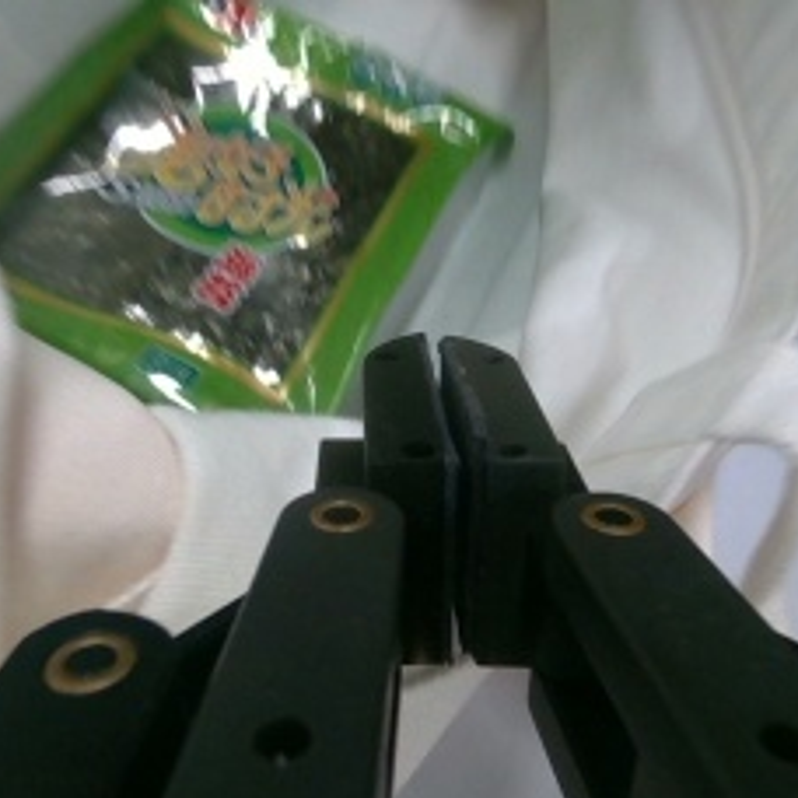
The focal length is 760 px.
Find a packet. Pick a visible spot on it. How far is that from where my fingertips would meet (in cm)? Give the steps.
Where the fingertips would meet: pixel (448, 434), depth ~ 11.2 cm
Packet: pixel (218, 183), depth ~ 19.4 cm
Ahead = object depth - fingertip depth = 19.4 - 11.2 = 8.2 cm
Right of the fingertips ~ -5.1 cm
Down from the fingertips ~ -6.3 cm
Distance = sqrt(ahead**2 + right**2 + down**2) = sqrt(8.2**2 + (-5.1)**2 + (-6.3)**2) = 11.5 cm
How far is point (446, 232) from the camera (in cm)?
22.3
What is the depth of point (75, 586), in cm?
12.4
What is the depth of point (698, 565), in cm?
7.0
